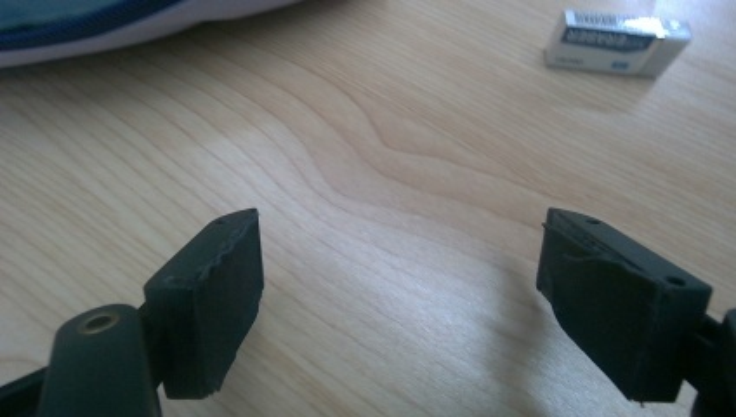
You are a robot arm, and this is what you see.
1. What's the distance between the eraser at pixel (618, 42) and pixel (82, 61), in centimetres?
about 20.8 centimetres
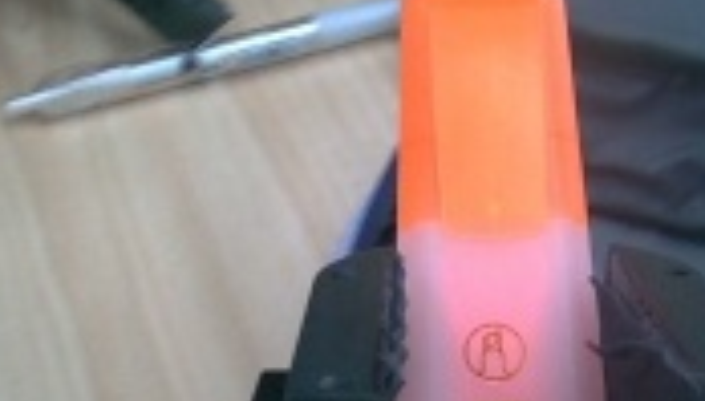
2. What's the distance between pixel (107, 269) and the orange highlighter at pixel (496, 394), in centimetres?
about 17.2 centimetres
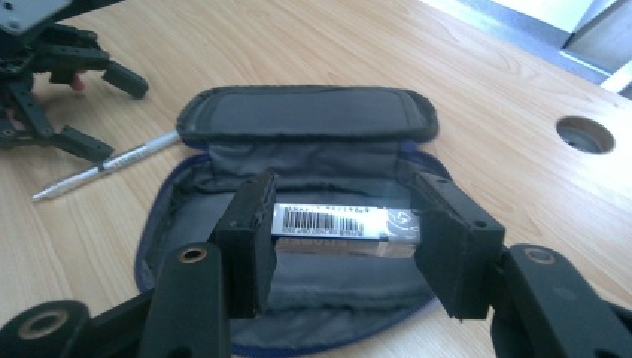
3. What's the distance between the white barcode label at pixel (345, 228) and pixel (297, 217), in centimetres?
about 1.3 centimetres
